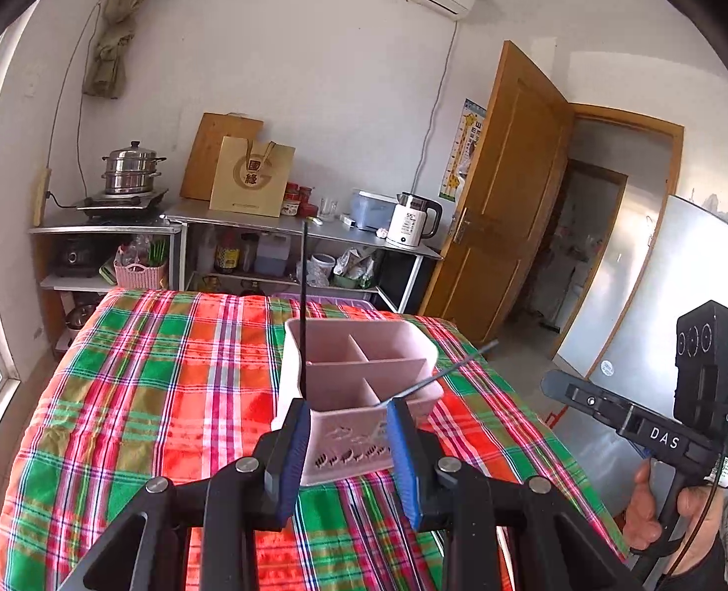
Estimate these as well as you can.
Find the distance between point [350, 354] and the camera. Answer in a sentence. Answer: In this image, the depth of point [350, 354] is roughly 31.5cm.
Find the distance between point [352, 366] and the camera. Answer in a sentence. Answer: The camera sees point [352, 366] at a depth of 27.6cm.
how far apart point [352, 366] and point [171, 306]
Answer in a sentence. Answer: The estimated distance from point [171, 306] to point [352, 366] is 38.2cm.
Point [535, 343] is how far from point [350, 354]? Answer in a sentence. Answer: The vector from point [350, 354] to point [535, 343] has a length of 319.5cm.
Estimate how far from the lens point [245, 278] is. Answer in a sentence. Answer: The depth of point [245, 278] is 142.8cm.
